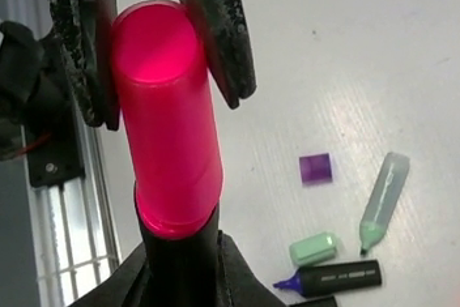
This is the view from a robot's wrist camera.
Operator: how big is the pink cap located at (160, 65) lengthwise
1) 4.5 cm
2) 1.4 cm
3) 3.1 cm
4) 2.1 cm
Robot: 1)
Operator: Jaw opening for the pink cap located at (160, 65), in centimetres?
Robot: 1.5 cm
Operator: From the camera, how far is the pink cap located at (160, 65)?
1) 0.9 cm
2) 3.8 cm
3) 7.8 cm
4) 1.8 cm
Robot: 3)
